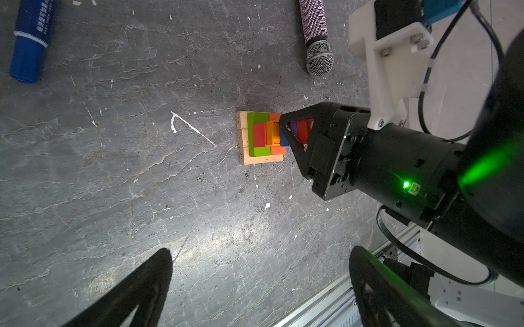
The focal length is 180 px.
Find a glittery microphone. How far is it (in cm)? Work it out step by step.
Location: (319, 57)
Opposite edges: (304, 38), (327, 36)
Size in pixels = sqrt((327 - 304)**2 + (38 - 36)**2) = 23 px
True size ~ 4.0 cm
Depth = focal length * true size / size in pixels = 180 * 4.0 / 23 = 31.3 cm
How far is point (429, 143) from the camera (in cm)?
11.6
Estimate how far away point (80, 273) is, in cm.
18.5
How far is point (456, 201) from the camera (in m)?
0.102
